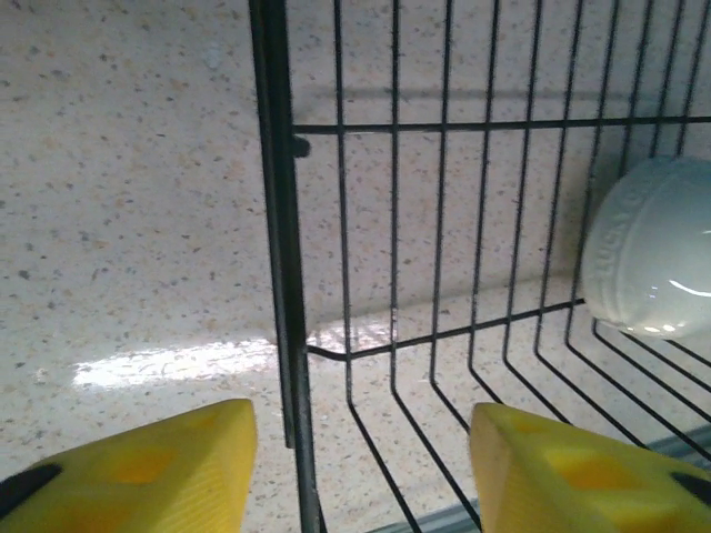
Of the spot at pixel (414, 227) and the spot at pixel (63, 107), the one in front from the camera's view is the spot at pixel (63, 107).
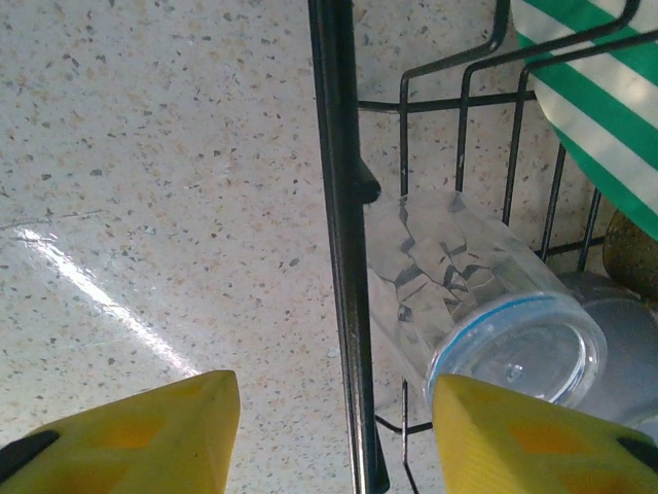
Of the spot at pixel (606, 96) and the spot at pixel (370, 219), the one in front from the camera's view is the spot at pixel (606, 96).
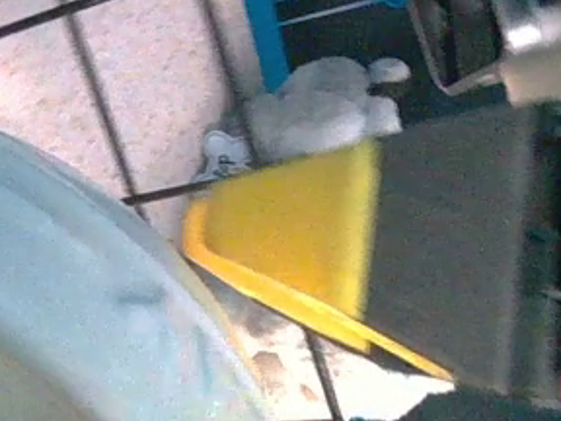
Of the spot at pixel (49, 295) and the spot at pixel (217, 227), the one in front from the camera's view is the spot at pixel (49, 295).
